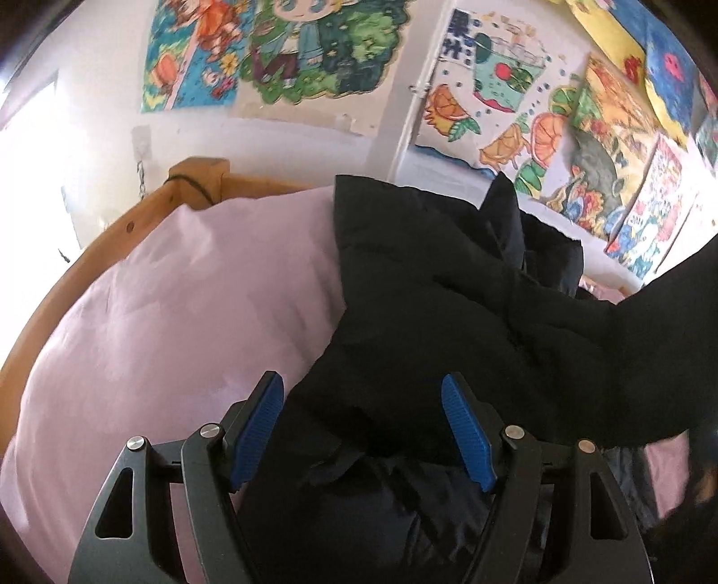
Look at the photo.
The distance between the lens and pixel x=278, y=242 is 24 centimetres.
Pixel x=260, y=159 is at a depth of 43 centimetres.
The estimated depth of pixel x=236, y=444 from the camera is 7 centimetres.
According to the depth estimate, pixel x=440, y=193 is 46 centimetres from the camera.
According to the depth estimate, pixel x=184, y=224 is 24 centimetres from the camera.
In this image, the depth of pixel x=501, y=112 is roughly 33 centimetres.
